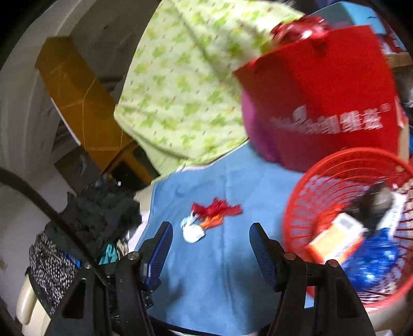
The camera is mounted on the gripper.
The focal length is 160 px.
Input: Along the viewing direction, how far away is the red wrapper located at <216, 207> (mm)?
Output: 478 millimetres
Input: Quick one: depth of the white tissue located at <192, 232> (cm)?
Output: 47 centimetres
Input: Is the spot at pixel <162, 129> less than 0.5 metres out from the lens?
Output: no
